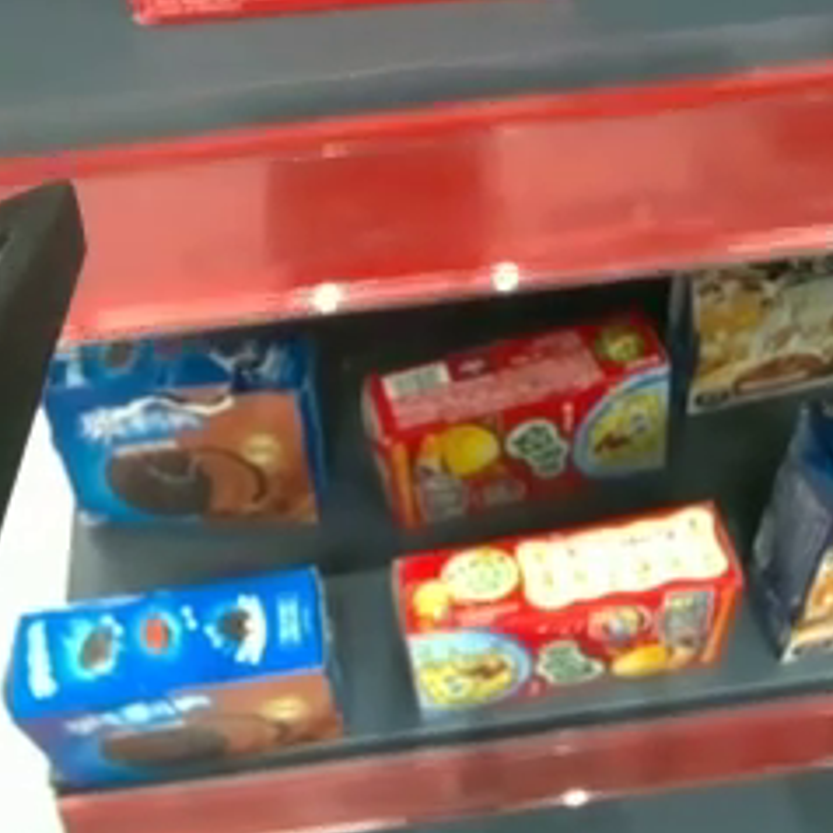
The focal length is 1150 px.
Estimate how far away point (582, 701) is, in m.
0.517
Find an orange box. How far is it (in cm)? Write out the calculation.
Location: (547, 614)
Edges: (407, 638), (741, 578)
Apparent span = sqrt((741 - 407)^2 + (638 - 578)^2) = 339 px
Physical span: about 14.5 cm
Distance = focal length * physical span / apparent span = 1150 * 14.5 / 339 = 49.2 cm
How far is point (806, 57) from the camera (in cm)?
24.0
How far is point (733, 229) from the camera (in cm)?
24.7
